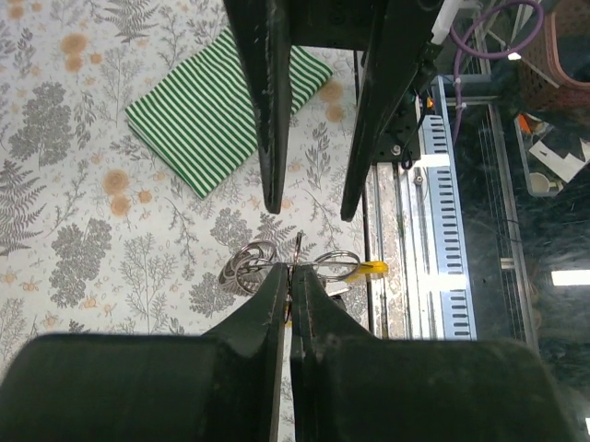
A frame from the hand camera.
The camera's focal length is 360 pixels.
Measured from the camera, point x=86, y=240 is 515 mm away.
The camera is separated from point x=147, y=128 by 536 mm.
Point x=127, y=220 lies at roughly 520 mm from the camera.
The estimated depth of point x=323, y=173 from the camera is 522 mm.
